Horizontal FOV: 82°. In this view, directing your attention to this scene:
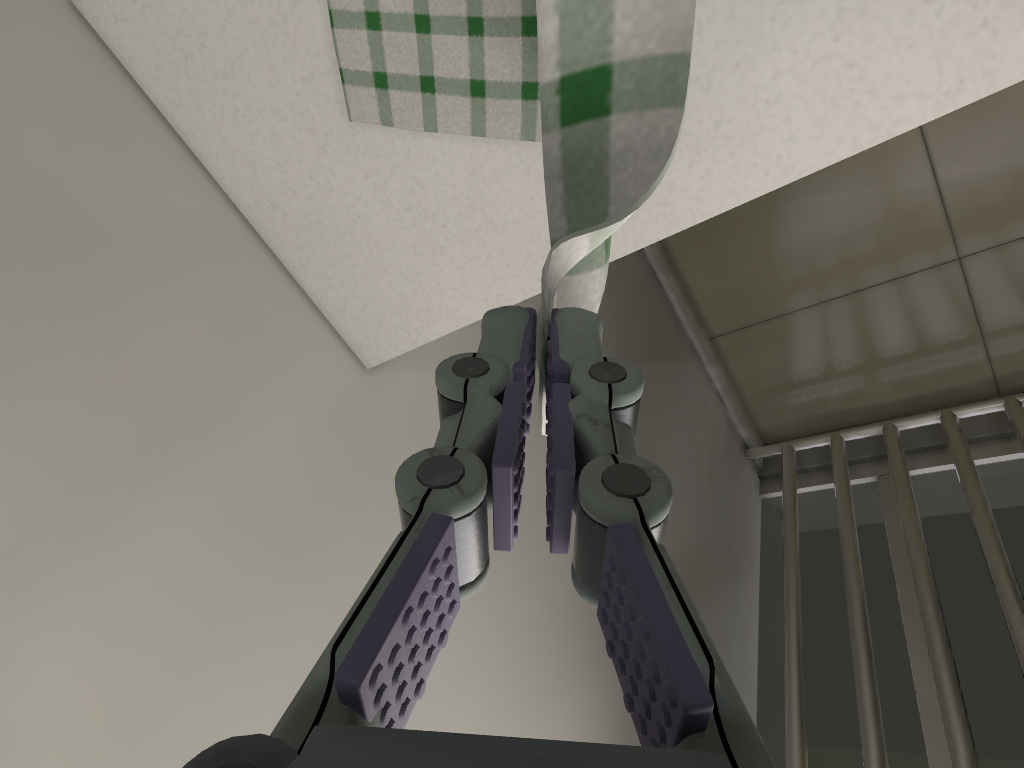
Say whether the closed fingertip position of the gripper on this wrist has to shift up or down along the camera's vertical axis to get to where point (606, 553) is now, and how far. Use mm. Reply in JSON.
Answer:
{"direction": "down", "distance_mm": 26}

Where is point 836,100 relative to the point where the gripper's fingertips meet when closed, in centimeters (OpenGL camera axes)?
(16.4, 14.8, -17.0)

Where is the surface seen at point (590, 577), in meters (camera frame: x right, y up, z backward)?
(0.013, -0.032, -0.098)

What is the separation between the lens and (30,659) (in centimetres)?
31.3

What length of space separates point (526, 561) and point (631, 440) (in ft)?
1.910

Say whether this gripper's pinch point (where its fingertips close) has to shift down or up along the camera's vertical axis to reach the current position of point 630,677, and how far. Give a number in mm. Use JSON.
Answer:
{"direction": "down", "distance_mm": 41}

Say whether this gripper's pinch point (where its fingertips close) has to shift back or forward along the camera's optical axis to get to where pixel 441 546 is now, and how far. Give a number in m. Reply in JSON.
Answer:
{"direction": "back", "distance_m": 0.054}

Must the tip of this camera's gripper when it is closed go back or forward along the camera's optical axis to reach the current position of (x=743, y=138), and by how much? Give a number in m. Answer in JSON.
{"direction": "forward", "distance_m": 0.195}

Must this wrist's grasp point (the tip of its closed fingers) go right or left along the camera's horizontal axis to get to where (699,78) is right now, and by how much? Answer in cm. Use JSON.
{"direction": "right", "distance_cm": 9.7}

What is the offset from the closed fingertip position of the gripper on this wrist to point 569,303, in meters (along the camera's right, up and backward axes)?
(0.009, 0.021, -0.017)

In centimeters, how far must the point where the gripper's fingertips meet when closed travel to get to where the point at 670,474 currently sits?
96.9

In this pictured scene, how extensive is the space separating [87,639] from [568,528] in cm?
35.9

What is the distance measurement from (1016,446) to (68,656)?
59.80 inches

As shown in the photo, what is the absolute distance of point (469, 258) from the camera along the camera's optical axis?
1.455 feet

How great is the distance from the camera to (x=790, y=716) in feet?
3.018

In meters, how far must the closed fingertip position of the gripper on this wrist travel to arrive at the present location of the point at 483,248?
0.312

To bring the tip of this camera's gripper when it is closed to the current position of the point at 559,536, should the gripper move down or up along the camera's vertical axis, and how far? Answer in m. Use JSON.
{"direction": "down", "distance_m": 0.028}

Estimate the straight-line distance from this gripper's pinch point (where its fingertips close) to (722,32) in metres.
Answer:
0.270

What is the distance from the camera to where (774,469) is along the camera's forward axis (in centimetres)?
146.9

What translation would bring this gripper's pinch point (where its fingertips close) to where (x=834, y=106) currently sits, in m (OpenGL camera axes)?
(0.164, 0.146, -0.172)
